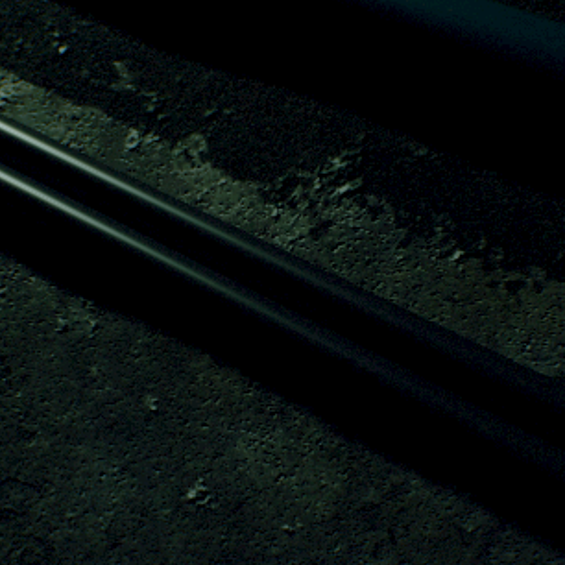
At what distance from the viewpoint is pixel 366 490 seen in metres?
1.09

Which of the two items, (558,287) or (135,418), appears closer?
(558,287)

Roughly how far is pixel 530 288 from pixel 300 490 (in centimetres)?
56

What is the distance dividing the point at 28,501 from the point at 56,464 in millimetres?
110

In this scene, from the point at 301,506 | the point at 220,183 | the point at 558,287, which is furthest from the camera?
the point at 220,183

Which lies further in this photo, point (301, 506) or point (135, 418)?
point (135, 418)

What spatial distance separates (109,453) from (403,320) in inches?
26.8

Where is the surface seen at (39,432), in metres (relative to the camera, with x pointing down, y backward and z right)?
(0.34, -1.28, -0.53)

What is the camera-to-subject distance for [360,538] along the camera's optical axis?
108 centimetres

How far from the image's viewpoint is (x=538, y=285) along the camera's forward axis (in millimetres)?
1028

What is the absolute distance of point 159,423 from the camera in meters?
1.21

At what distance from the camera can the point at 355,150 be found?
1.13 metres

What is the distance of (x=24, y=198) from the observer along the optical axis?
3.94 feet

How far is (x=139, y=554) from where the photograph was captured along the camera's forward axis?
120 centimetres

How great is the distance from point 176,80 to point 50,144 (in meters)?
0.29

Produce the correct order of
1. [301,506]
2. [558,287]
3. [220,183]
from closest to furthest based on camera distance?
[558,287]
[301,506]
[220,183]

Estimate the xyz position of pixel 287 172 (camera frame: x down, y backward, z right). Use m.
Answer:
(-0.21, -1.17, 0.01)

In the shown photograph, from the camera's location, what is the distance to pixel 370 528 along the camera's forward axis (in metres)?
1.08

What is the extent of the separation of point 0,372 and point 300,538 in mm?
749

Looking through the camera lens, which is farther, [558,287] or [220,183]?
[220,183]

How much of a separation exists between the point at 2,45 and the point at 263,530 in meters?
1.17

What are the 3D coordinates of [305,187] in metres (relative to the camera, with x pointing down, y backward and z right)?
(-0.18, -1.15, 0.04)

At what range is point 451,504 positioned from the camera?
104 cm
